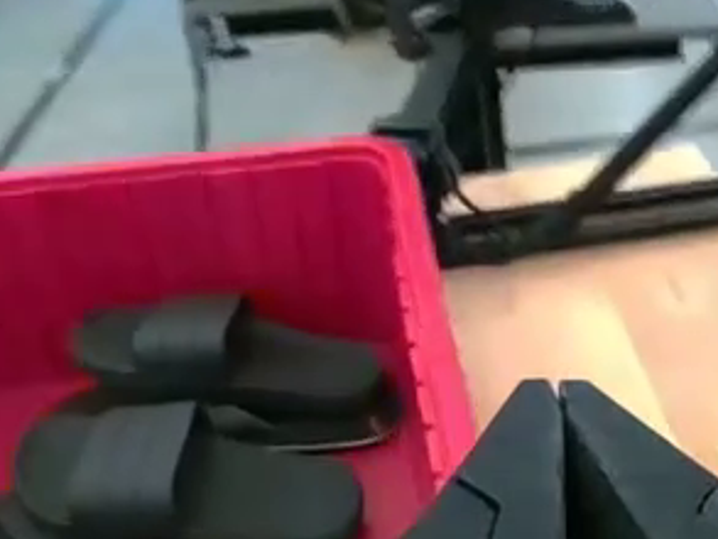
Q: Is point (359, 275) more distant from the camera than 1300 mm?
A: No.
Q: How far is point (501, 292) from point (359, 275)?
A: About 176 mm, straight-line.
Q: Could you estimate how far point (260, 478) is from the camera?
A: Close to 577 mm.
